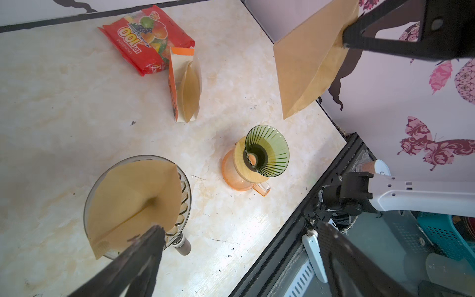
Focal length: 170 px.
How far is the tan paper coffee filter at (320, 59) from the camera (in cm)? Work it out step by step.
True span ≈ 6.7 cm
Endpoints: (296, 27), (334, 77)
Span in the image = √((334 − 296)² + (77 − 27)²) = 63 px
Depth = focal length × true span / span in the image = 170 × 6.7 / 63 = 18.1 cm
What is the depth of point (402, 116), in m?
0.53
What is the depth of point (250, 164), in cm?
33.4
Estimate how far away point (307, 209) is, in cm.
46.4
